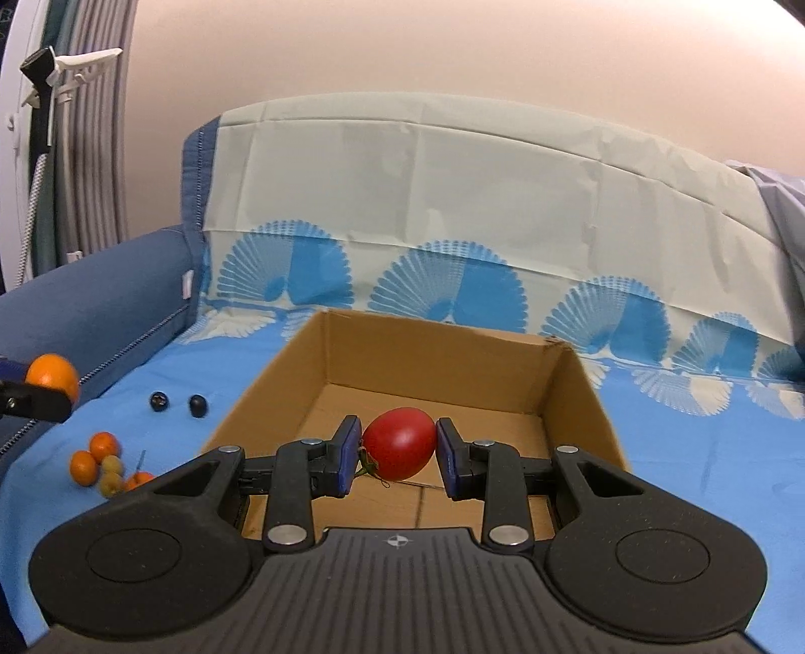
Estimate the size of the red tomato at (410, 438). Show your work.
Actual span ≈ 2.7 cm
Edge pixels: (370, 456), (435, 428)
Span in the image = √((435 − 370)² + (456 − 428)²) = 71 px
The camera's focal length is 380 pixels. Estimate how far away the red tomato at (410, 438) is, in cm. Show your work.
Distance = focal length × actual span ÷ span in the image = 380 × 2.7 ÷ 71 = 14.5 cm
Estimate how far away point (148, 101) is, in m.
0.730
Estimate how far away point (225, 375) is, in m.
0.499
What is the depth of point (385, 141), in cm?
57.7
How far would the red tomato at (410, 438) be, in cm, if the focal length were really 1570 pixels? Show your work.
Distance = focal length × actual span ÷ span in the image = 1570 × 2.7 ÷ 71 = 59.7 cm
